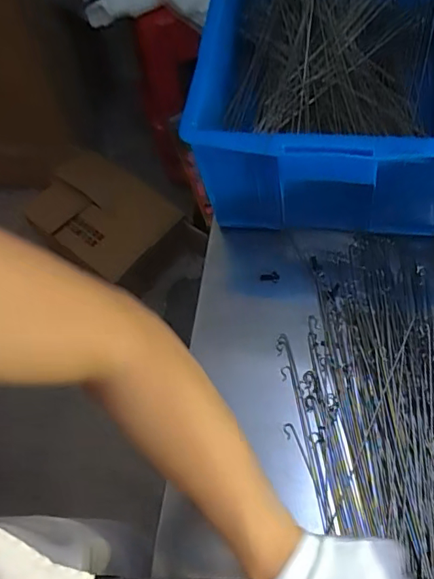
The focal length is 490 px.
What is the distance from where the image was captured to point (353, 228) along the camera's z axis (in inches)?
24.79

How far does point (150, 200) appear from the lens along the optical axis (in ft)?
4.941

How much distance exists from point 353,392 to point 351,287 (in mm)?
135

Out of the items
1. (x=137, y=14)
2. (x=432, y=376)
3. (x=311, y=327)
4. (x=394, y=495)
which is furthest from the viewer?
(x=137, y=14)

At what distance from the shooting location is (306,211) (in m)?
0.619

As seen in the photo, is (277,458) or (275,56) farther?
(275,56)

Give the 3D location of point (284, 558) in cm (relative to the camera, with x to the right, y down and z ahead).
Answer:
(4.9, 20.1, 33.3)

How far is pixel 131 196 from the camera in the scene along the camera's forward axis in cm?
153.4

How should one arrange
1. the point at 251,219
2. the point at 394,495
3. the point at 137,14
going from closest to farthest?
1. the point at 394,495
2. the point at 251,219
3. the point at 137,14

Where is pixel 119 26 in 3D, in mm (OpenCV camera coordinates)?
(-231, -659, 1524)

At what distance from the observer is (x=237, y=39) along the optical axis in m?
0.715

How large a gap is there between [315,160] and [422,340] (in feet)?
0.728

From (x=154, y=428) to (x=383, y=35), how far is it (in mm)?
591

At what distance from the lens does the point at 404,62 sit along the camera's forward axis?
64.1 cm

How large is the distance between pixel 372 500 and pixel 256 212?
37.2cm

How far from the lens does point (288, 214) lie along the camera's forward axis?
2.077ft

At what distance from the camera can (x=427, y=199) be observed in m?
0.575

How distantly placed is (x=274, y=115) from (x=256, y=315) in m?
0.287

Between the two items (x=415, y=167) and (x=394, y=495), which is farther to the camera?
(x=415, y=167)

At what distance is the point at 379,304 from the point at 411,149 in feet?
0.555

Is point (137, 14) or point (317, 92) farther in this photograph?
point (137, 14)

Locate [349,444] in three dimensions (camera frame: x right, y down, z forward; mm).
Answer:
(142, 167, 493)

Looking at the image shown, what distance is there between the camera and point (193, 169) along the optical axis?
163.6 cm
